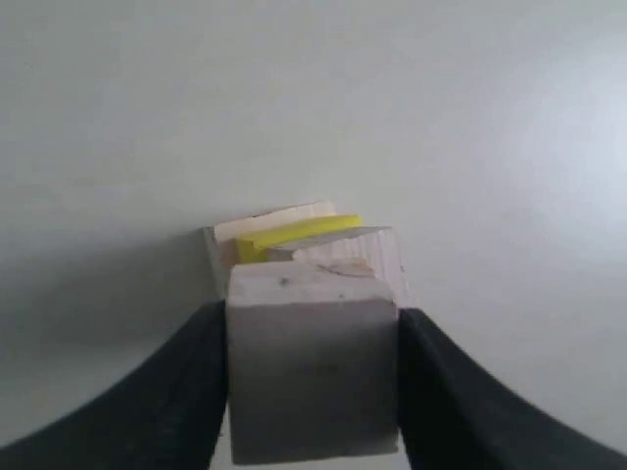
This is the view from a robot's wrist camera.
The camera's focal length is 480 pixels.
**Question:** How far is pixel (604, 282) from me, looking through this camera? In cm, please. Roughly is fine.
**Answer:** Approximately 48cm

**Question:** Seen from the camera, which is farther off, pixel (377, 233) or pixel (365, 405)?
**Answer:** Pixel (377, 233)

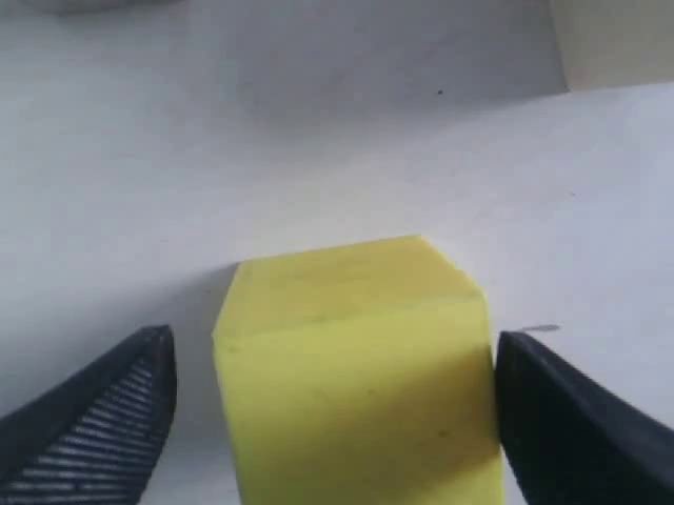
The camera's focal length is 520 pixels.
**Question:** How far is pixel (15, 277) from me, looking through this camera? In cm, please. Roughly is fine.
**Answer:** Approximately 16cm

